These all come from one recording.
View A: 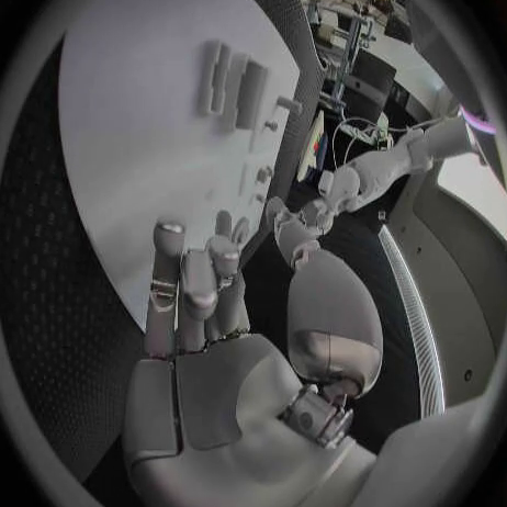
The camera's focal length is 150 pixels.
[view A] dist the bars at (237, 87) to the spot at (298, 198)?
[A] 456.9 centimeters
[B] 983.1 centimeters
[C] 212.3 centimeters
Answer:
C
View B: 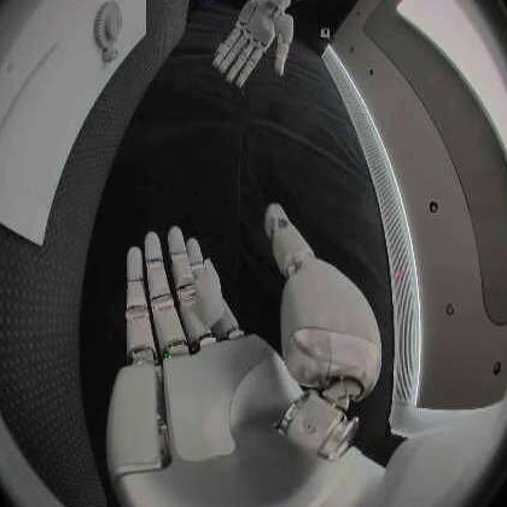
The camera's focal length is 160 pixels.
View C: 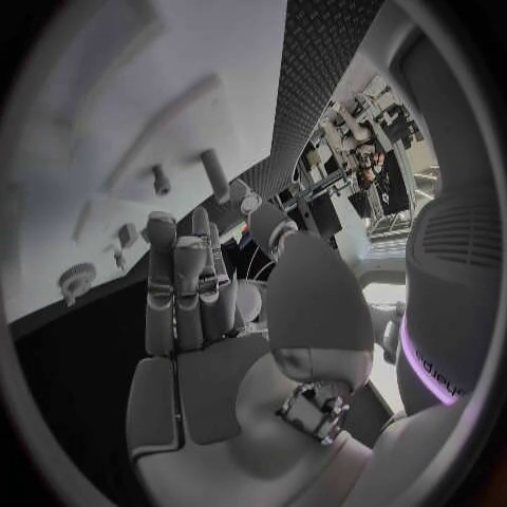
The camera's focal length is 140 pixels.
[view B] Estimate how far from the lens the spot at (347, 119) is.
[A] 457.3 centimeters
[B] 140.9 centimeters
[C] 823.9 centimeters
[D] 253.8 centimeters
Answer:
B
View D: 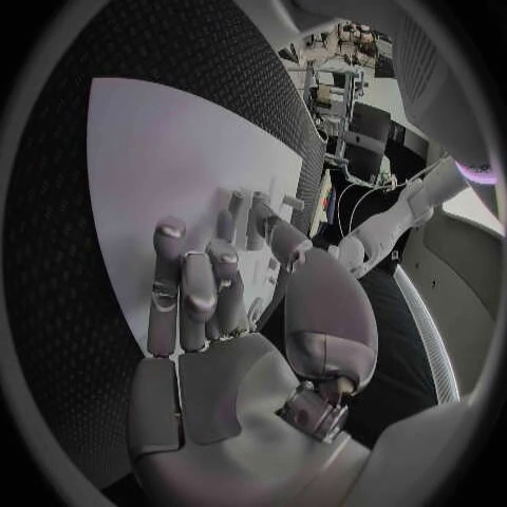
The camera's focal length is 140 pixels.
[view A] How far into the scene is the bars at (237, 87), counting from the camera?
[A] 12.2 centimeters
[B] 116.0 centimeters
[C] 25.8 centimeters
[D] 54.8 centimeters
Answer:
A
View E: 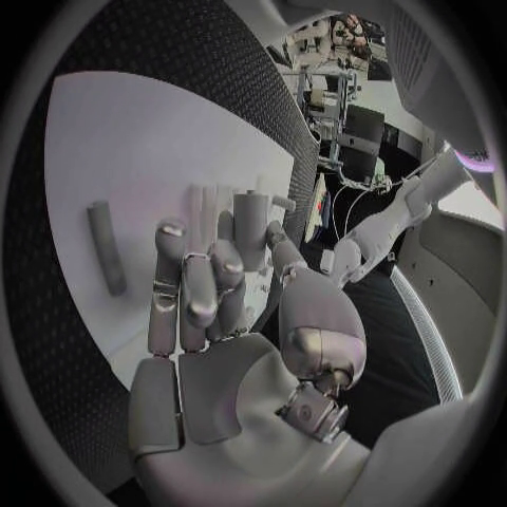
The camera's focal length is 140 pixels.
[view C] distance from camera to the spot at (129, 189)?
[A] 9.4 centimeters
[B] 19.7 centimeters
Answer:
A
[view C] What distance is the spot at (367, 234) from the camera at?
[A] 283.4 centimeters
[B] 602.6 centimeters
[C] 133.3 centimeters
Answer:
A
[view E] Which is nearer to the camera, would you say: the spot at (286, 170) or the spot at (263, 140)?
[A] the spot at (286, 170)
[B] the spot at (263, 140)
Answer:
B
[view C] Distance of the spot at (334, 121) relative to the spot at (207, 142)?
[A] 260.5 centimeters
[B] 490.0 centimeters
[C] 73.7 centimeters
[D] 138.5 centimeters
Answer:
A
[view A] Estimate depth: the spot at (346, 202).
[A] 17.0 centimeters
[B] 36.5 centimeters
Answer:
B
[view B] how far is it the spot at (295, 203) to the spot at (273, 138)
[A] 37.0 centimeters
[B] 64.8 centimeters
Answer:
A
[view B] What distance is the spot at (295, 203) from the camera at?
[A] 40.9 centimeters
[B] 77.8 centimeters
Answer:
B
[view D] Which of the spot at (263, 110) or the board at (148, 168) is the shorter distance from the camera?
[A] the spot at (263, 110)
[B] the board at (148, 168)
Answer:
B
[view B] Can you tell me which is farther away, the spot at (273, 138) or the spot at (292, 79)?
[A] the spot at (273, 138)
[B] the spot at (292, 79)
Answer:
B
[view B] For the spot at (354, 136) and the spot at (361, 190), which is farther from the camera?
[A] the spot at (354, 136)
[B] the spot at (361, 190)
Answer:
A
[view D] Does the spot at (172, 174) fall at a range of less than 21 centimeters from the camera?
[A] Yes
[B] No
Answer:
A
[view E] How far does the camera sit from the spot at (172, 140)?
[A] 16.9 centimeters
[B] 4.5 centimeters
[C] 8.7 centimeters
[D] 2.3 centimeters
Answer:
C
